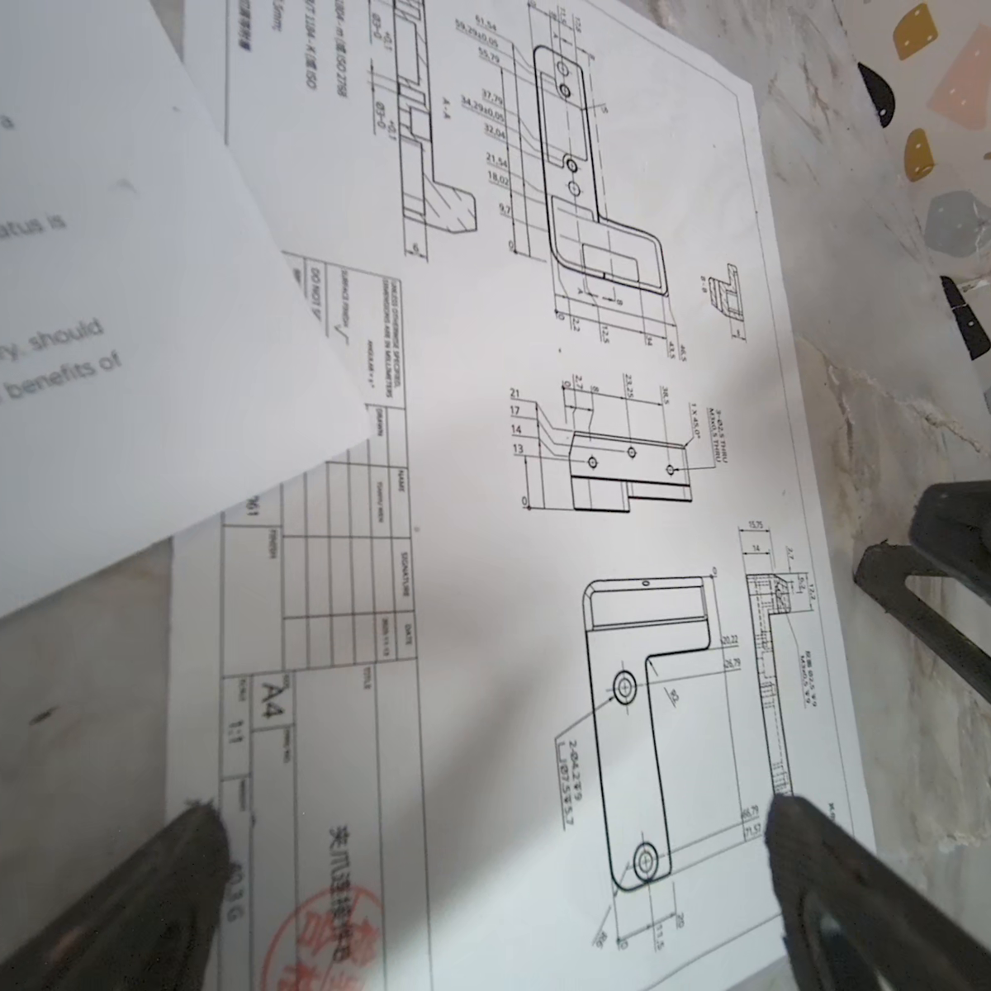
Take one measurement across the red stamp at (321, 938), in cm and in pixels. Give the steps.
Actual size ≈ 2.1 cm
Edges: (272, 938), (381, 938)
Size in pixels = 381 - 272 = 109 px
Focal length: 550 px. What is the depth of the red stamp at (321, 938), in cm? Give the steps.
Depth = focal length * actual size / size in pixels = 550 * 2.1 / 109 = 10.6 cm
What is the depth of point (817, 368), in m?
0.226
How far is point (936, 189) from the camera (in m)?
0.342
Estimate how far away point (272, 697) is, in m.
0.107
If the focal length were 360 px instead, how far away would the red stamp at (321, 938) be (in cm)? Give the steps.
Depth = focal length * actual size / size in pixels = 360 * 2.1 / 109 = 6.9 cm
